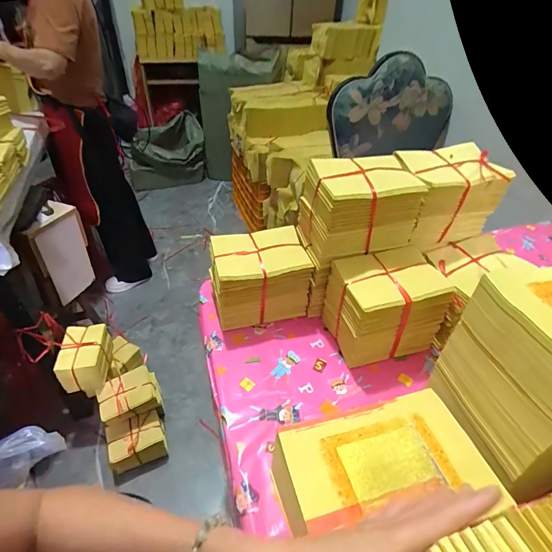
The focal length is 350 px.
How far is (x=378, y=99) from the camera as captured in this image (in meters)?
1.129

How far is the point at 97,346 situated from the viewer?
3.535 ft

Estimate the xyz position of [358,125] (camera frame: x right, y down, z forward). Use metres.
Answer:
(0.280, -0.511, 1.176)

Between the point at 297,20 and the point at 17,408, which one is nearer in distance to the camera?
the point at 17,408

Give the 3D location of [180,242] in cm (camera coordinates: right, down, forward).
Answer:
(-57.2, -20.0, 208.8)

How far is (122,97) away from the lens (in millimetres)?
2293

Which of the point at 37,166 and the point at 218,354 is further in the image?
the point at 37,166

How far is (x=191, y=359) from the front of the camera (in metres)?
1.415

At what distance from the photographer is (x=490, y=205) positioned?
58.5cm

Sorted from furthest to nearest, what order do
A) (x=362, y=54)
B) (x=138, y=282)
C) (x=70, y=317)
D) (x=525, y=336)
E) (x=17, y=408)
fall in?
(x=362, y=54) > (x=138, y=282) > (x=70, y=317) > (x=17, y=408) > (x=525, y=336)

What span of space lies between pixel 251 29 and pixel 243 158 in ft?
2.552

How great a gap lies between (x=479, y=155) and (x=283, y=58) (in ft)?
6.116

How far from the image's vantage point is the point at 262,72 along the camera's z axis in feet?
6.545

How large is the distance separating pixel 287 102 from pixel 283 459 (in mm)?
1864

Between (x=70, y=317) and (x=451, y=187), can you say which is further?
(x=70, y=317)

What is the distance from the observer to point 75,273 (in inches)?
49.05

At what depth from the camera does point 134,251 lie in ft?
6.010

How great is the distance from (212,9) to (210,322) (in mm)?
2332

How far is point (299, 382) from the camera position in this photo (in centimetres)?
55.8

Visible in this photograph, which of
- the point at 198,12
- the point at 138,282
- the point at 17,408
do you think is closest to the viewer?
the point at 17,408

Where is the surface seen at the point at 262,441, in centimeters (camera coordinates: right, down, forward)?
(-1.9, 23.1, 48.5)

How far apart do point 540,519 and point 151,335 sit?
4.957 ft

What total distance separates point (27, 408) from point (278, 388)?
3.382ft
